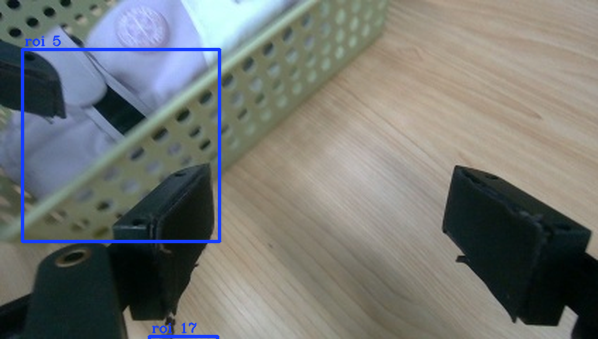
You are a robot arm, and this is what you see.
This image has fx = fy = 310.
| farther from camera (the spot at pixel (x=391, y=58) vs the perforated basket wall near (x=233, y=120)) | the spot at pixel (x=391, y=58) |
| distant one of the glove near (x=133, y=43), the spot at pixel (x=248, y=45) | the glove near (x=133, y=43) |
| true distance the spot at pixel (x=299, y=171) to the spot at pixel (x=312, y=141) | 1.0 inches |
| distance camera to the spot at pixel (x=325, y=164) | 8.4 inches |
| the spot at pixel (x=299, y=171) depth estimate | 8.4 inches |
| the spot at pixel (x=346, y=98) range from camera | 9.3 inches |
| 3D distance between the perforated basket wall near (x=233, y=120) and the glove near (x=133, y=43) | 3.1 inches |
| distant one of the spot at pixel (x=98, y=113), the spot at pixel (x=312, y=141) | the spot at pixel (x=312, y=141) |
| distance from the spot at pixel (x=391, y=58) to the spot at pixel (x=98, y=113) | 8.4 inches |
